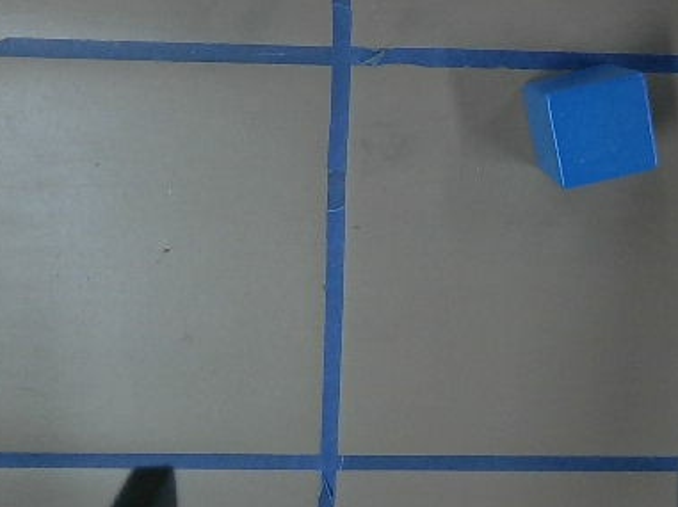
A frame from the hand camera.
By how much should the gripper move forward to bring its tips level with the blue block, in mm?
247

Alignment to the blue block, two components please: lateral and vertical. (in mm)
right: 99 and up: 56

